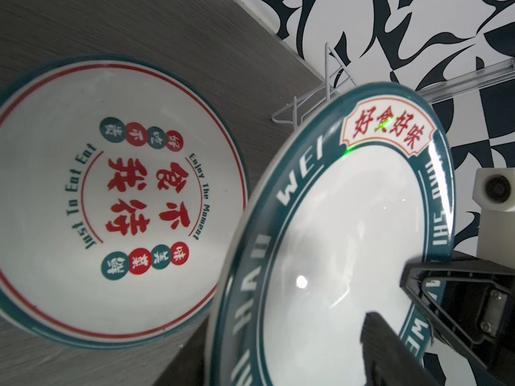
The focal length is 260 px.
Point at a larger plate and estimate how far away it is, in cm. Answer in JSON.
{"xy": [95, 192], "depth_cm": 18.8}
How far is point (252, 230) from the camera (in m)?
0.077
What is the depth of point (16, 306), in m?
0.139
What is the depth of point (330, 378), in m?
0.133
